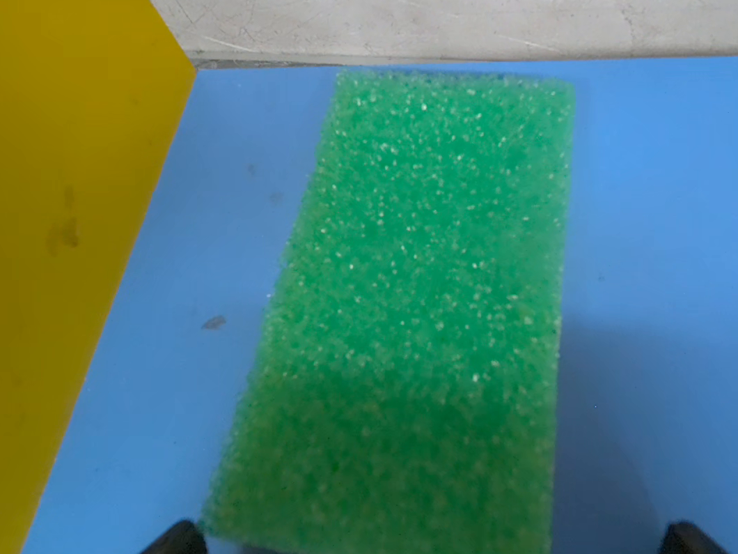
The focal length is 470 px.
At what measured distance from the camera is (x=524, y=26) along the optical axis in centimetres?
33.5

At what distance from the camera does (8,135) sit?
12.1 centimetres

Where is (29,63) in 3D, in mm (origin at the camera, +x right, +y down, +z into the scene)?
(-80, -48, 125)

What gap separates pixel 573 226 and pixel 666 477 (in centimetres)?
6.3

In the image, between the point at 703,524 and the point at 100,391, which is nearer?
the point at 703,524

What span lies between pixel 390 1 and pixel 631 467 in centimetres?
34.7

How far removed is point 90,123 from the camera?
14.1 centimetres

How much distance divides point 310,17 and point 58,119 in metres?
0.299

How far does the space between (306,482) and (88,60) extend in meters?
0.121

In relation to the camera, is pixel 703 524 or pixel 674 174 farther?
pixel 674 174

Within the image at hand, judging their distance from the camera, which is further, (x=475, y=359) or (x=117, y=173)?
(x=117, y=173)

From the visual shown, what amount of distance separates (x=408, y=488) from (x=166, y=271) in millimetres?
98

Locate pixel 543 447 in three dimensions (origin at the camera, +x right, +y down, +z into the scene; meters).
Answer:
(0.034, 0.031, 0.087)

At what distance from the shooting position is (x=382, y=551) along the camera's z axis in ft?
0.288

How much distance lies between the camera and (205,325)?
0.140 meters

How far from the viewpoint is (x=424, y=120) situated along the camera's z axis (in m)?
0.126

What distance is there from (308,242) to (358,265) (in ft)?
0.049

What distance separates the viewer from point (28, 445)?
0.128m

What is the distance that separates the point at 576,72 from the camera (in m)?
0.145

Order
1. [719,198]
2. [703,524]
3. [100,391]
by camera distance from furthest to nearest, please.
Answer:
[100,391] > [719,198] > [703,524]

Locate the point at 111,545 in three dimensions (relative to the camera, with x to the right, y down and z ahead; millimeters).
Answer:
(-60, 60, 122)

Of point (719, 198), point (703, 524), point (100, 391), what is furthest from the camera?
point (100, 391)

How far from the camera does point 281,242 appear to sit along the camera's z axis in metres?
0.145
